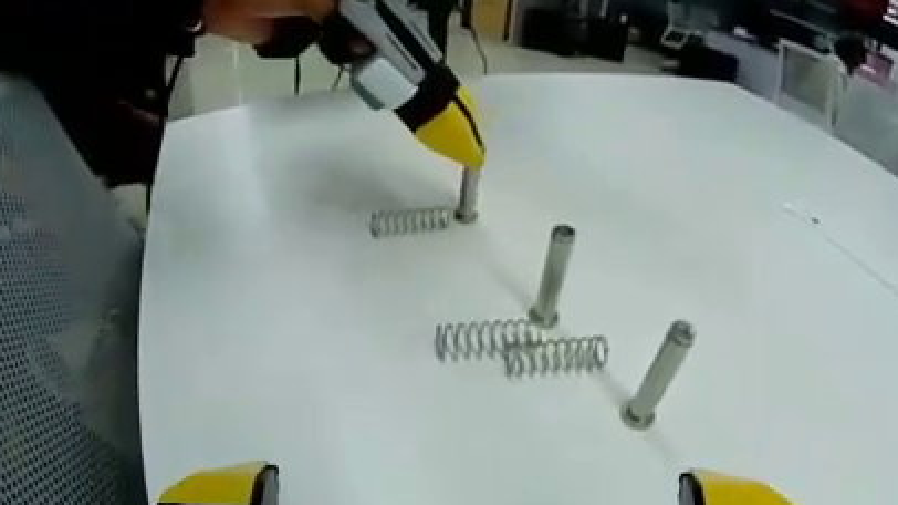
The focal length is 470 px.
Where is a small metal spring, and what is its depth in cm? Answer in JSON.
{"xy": [458, 339], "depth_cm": 23.9}
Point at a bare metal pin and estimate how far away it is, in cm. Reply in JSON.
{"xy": [640, 408], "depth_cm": 19.9}
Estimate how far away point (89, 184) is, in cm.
24.8
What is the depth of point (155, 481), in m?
0.153
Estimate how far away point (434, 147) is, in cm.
27.2
